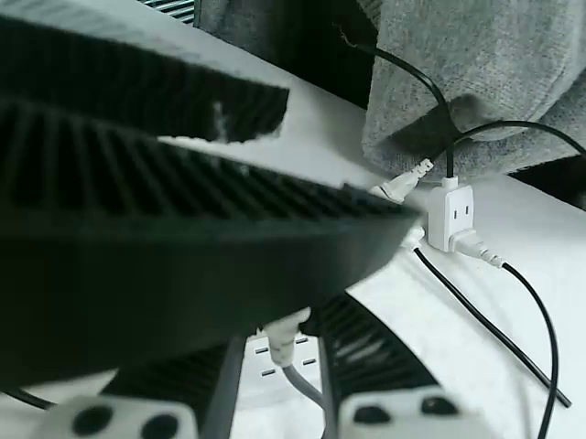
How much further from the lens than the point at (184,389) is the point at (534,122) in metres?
0.198m.
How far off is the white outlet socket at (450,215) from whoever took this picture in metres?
0.314m.
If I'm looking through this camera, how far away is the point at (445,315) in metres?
0.290m.
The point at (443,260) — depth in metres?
0.327m.
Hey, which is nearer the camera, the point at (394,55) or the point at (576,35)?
The point at (576,35).
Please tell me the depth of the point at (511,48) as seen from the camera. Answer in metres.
0.259m.
